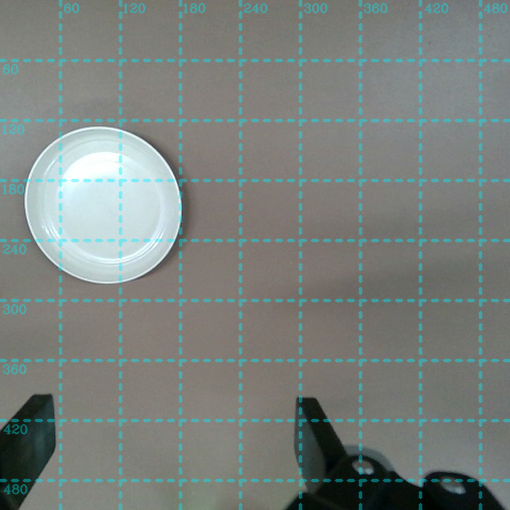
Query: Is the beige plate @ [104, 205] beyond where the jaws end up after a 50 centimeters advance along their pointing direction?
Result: No.
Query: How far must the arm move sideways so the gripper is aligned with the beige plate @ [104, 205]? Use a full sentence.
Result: The sideways correction needed to align the end effector with the beige plate @ [104, 205] is 11.8 centimeters left.
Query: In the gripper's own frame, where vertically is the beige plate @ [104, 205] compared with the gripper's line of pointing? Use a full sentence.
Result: The gripper's vertical error to the beige plate @ [104, 205], expressed in its own frame, is 8.2 centimeters up.
